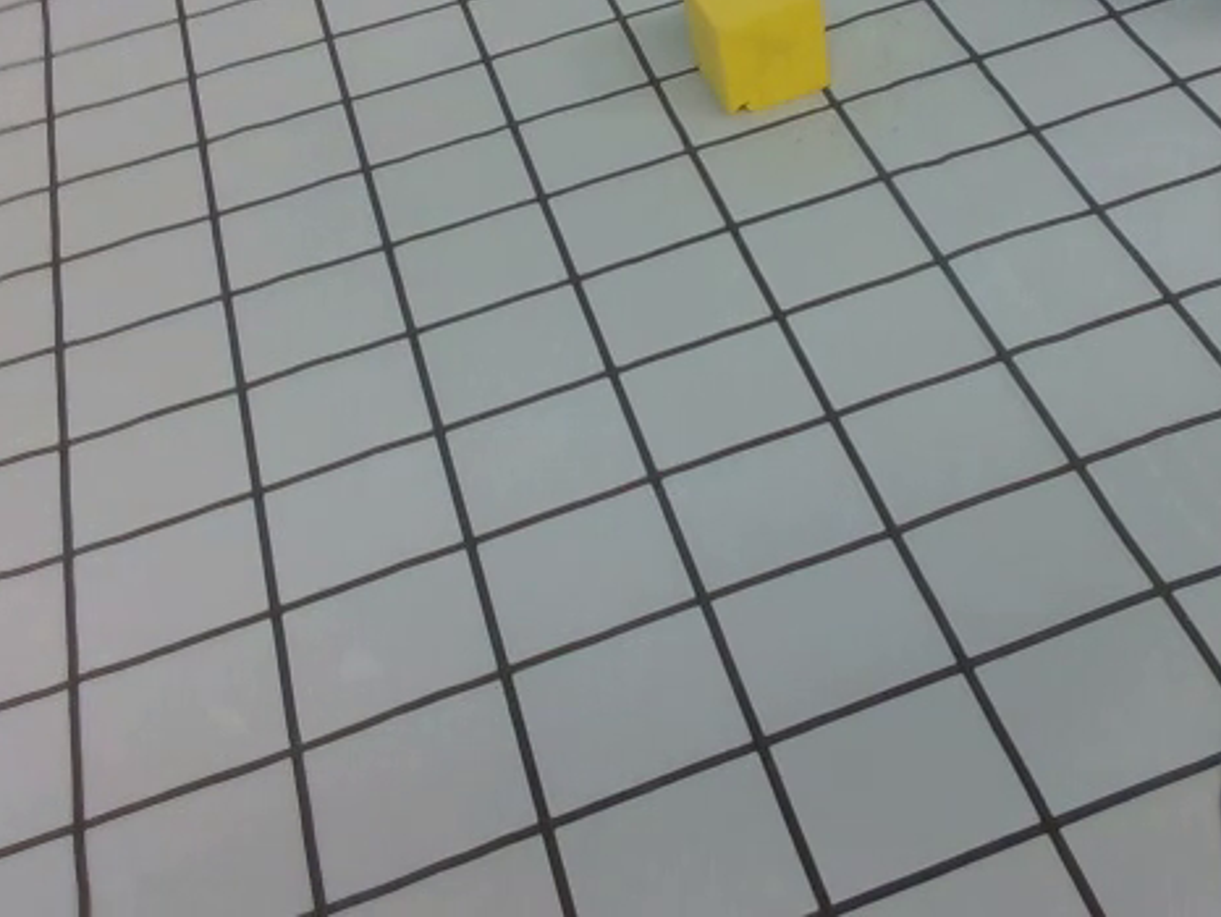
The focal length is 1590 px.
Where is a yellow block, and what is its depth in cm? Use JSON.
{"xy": [755, 6], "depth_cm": 47.8}
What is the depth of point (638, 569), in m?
0.377
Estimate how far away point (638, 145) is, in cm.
49.4
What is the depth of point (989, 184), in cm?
46.2
